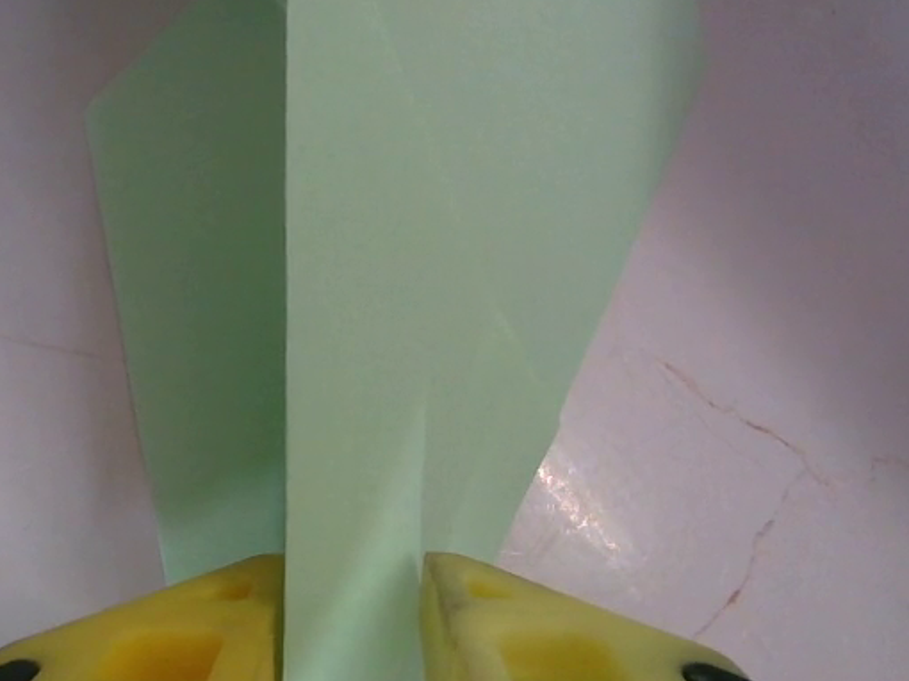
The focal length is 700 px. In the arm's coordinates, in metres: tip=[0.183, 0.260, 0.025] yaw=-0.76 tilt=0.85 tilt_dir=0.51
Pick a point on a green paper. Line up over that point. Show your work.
Green paper: at (186, 131)
Where the gripper would land: (361, 591)
Gap right in the picture ≈ -0.028 m
Gap up in the picture ≈ 0.074 m
Picture right, in the arm's axes = (cos(yaw), sin(yaw)) = (cos(-0.76), sin(-0.76)) = (0.725, -0.689)
Picture up, in the arm's axes = (-sin(yaw), cos(yaw)) = (0.689, 0.725)
Move = gap right × picture right + gap up × picture up = -0.028 × (0.725, -0.689) + 0.074 × (0.689, 0.725) = (0.031, 0.073) m
New position = tip + move = (0.183, 0.260) + (0.031, 0.073) = (0.214, 0.333) m
Distance to move = √(0.031² + 0.073²) = 0.079 m
Lined up before the move (within 0.02 m)? 0.079 ≥ 0.02, so no
